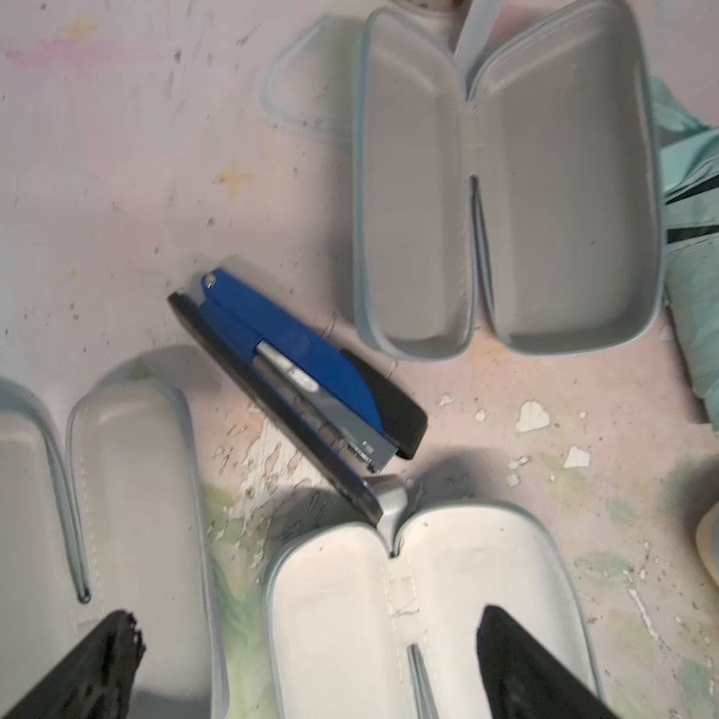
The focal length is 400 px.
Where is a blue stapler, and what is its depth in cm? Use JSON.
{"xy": [351, 420], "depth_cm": 22.4}
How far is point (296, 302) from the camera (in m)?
0.249
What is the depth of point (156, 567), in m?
0.234
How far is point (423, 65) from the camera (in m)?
0.249
